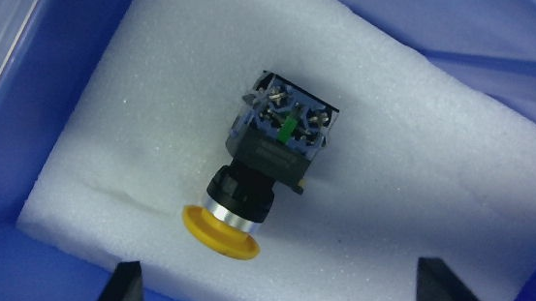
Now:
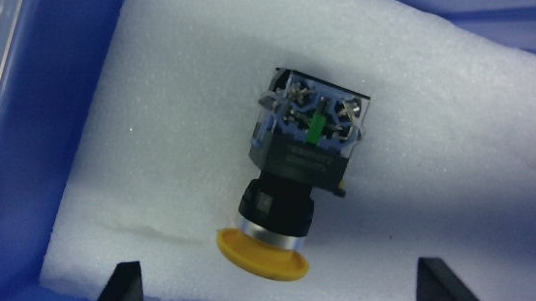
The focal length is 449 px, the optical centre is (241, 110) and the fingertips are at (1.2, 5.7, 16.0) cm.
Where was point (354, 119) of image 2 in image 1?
[322, 127]
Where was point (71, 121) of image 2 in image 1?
[73, 84]
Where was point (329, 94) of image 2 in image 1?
[303, 101]
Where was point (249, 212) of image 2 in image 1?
[215, 193]
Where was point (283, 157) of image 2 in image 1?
[254, 149]
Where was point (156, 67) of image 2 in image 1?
[157, 50]
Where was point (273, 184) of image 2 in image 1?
[241, 171]
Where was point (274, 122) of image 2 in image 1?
[251, 117]
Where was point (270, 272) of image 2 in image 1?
[225, 249]
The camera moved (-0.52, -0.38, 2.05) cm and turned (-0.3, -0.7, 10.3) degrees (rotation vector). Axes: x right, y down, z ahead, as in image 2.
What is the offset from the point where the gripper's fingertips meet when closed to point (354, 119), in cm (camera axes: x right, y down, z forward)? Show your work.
Same point in image 1: (322, 127)
Lens distortion: small
With the camera's turn undone = (322, 127) rotated by (0.3, 0.7, -10.3) degrees = (329, 109)
Disparity in x = 329 - 354 = -25 px
Pixels from centre = 329 - 241 = 88 px
Depth = (focal length * move right - pixels from centre * move ahead) / disparity = (449 * (-0.52) - 88 * 2.05) / (-25) = (-233.48 - 180.4) / (-25) = -413.88 / (-25) = 16.6 cm
Right of the camera = (x - centre x) * depth / focal length = (354 - 241) * 16.6 / 449 = 4.2 cm
Down from the camera = (y - centre y) * depth / focal length = (119 - 110) * 16.6 / 449 = 0.3 cm
Offset = (right, down, depth) - fingertips = (4.2, 0.3, 16.6) - (1.2, 5.7, 16.0) = (3.0, -5.4, 0.6) cm
Would the fingertips close on that exact spot? no
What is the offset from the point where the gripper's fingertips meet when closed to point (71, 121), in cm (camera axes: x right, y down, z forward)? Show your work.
Same point in image 1: (73, 84)
Lens distortion: small
With the camera's turn undone = (73, 84) rotated by (0.3, 0.7, -10.3) degrees = (77, 112)
Disparity in y = 112 - 121 = -9 px, too small to triangulate
Depth by eye ~ 18.0 cm
Right of the camera = (x - centre x) * depth / focal length = (71 - 241) * 18.0 / 449 = -6.8 cm
Down from the camera = (y - centre y) * depth / focal length = (121 - 110) * 18.0 / 449 = 0.4 cm
Offset = (right, down, depth) - fingertips = (-6.8, 0.4, 18.0) - (1.2, 5.7, 16.0) = (-8.0, -5.3, 2.0) cm
Would the fingertips close on that exact spot? no
